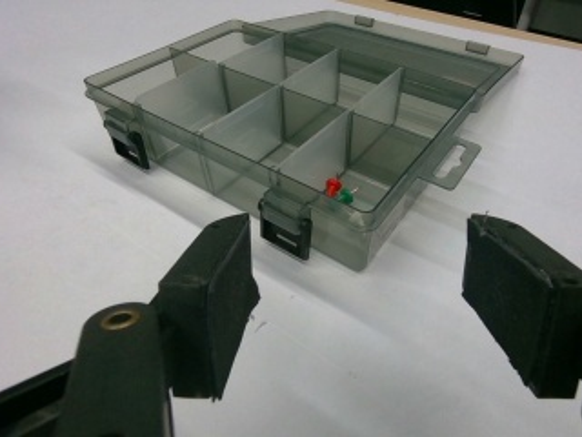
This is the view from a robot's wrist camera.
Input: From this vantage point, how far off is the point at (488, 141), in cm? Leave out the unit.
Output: 25.4
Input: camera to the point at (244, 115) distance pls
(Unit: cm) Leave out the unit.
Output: 21.7
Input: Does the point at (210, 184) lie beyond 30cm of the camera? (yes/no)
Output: no
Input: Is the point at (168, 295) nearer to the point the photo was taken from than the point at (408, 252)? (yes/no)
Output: yes
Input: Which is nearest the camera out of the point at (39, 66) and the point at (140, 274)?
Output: point at (140, 274)
